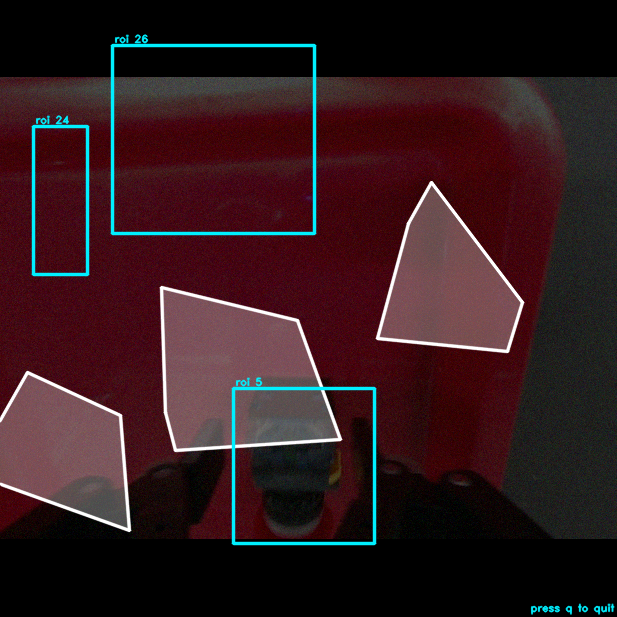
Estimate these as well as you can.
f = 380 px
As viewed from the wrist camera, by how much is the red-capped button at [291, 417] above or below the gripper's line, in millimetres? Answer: 23 up
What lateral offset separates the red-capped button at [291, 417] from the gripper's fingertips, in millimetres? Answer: 3 to the right
